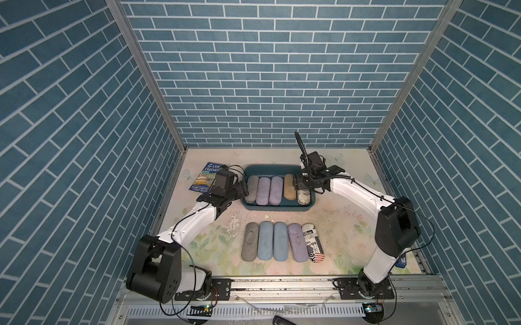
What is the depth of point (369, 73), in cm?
92.0
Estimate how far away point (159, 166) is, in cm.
102.3
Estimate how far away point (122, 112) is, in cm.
76.2
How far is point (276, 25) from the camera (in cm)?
76.6
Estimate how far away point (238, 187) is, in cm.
79.5
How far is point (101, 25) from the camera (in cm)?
68.6
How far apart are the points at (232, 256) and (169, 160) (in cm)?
64.7
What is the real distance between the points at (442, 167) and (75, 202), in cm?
124.6
